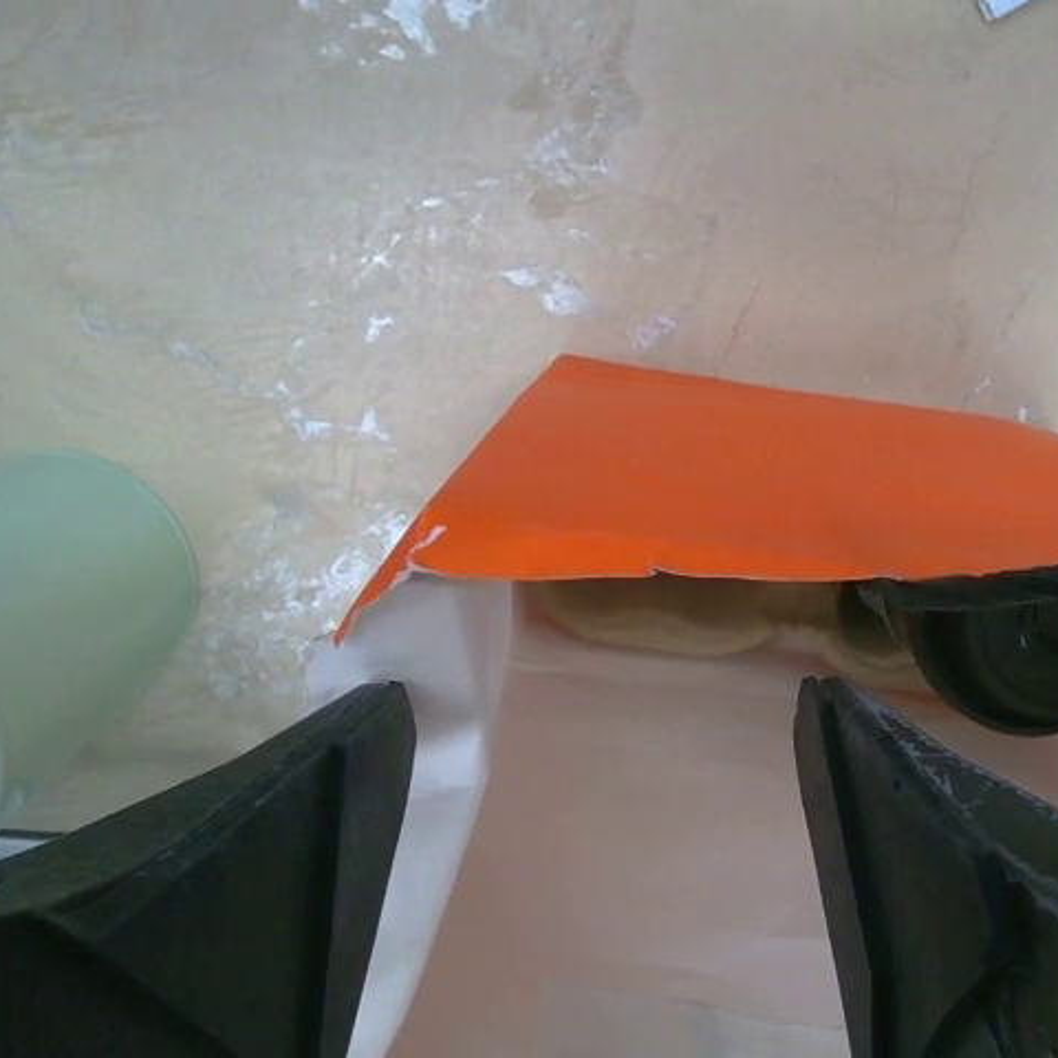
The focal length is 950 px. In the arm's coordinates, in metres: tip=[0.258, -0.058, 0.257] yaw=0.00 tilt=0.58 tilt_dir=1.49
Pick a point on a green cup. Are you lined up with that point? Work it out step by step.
Green cup: at (9, 589)
Going straight down, the gripper lands at: (602, 444)
Error right in the image ≈ -0.183 m
Error up in the image ≈ -0.028 m
Image right, in the arm's axes = (cos(yaw), sin(yaw)) = (cos(0.00), sin(0.00)) = (1.000, 0.000)
Image up, in the arm's axes = (-sin(yaw), cos(yaw)) = (0.000, 1.000)
Move = error right × image right + error up × image up = -0.183 × (1.000, 0.000) + (-0.028) × (0.000, 1.000) = (-0.183, -0.028) m
New position = tip + move = (0.258, -0.058) + (-0.183, -0.028) = (0.075, -0.086) m
Distance to move = √((-0.183)² + (-0.028)²) = 0.185 m
Lined up (within 0.02 m)? 0.185 ≥ 0.02, so no
